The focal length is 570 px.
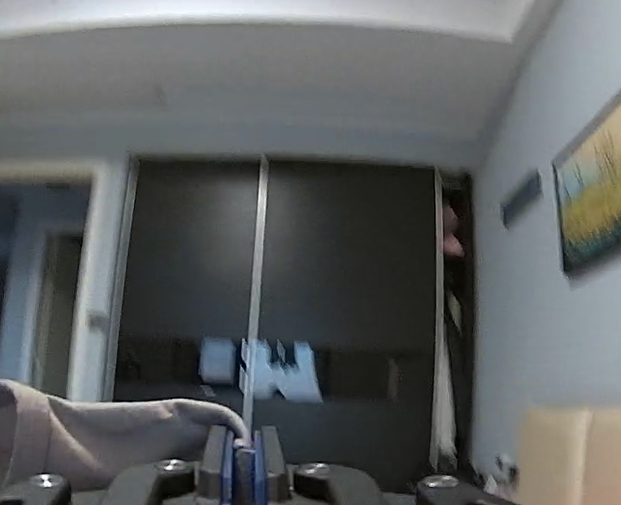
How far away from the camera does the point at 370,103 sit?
2560 millimetres

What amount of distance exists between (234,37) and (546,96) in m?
1.202

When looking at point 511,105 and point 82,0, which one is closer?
point 82,0

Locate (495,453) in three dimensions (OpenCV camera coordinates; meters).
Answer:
(0.809, 0.832, 2.288)

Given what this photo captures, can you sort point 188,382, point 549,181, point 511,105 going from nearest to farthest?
point 549,181
point 511,105
point 188,382

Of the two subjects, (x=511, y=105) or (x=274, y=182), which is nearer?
(x=511, y=105)

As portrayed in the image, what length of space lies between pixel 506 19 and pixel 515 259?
38.33 inches

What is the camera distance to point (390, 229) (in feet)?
9.423

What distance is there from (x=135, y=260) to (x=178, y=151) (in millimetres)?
599

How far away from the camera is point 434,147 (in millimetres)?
2873

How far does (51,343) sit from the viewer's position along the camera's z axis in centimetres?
373.3

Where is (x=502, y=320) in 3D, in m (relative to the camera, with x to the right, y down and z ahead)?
(0.847, 0.283, 2.438)

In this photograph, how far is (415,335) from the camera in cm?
274.5

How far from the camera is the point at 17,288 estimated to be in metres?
3.645

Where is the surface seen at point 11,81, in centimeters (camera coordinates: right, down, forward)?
(-135.2, -82.4, 234.7)

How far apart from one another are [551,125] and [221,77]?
1356 millimetres

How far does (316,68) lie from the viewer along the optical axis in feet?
7.664

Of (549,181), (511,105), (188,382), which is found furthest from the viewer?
(188,382)

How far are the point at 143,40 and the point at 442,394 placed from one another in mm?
2061

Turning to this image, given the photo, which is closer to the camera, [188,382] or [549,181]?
[549,181]

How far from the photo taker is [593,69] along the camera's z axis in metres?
1.606

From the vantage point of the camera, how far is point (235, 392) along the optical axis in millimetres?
2646

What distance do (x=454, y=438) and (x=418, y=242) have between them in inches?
38.28
